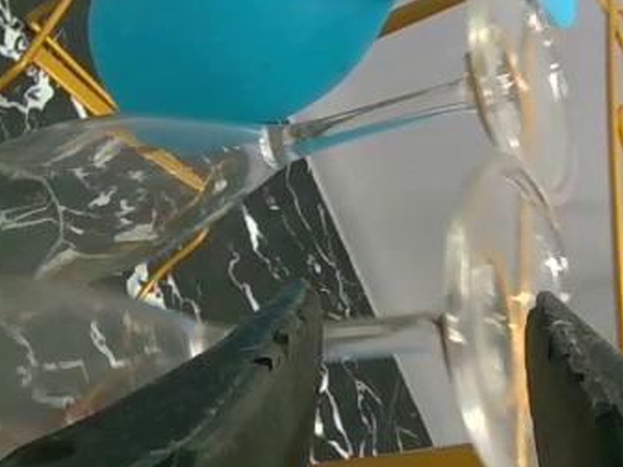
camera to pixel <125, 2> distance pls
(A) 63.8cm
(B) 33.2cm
(B)
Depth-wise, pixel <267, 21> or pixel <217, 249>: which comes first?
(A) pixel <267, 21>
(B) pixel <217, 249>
(A)
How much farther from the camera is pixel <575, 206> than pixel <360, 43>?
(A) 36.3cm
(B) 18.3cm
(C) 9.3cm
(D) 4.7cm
(A)
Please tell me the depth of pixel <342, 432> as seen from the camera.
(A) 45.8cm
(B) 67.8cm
(B)
